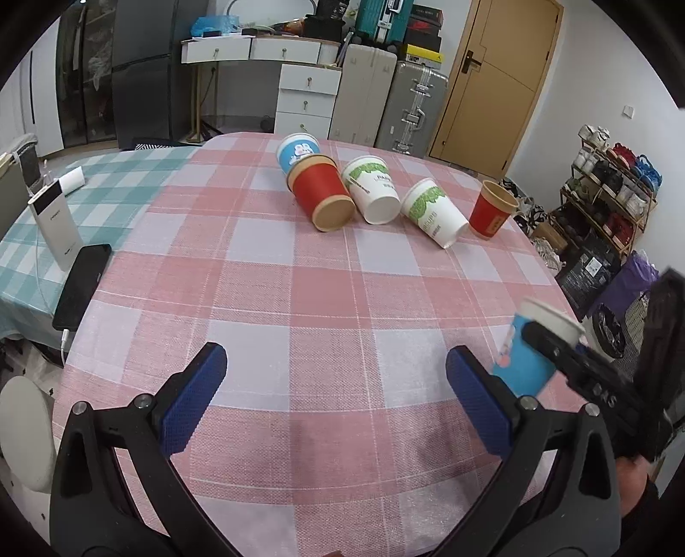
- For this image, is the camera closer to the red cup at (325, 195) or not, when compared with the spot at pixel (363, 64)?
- Yes
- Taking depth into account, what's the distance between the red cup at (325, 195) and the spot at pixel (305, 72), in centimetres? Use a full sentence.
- The real-world distance between the red cup at (325, 195) and the spot at pixel (305, 72) is approximately 140.0 centimetres.
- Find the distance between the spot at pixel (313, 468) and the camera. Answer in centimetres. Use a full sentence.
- From the lens, the spot at pixel (313, 468) is about 15.1 centimetres away.
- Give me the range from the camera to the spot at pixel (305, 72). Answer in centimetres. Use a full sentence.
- The distance from the camera to the spot at pixel (305, 72) is 120.6 centimetres.
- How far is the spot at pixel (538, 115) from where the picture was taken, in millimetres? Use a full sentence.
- The spot at pixel (538, 115) is at a depth of 1689 millimetres.
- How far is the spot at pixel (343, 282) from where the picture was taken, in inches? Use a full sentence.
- The range from the camera to the spot at pixel (343, 282) is 11.1 inches.
